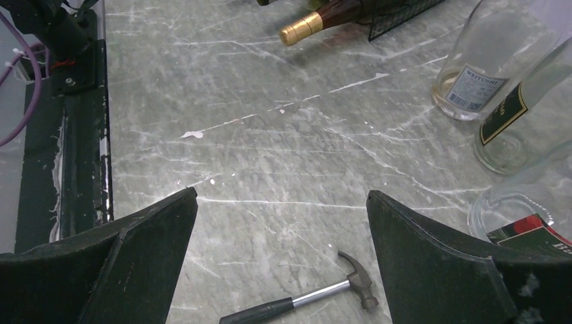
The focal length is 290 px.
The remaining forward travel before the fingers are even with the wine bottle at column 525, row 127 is 13.7 centimetres.
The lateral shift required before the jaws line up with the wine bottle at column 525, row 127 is 24.6 centimetres right.
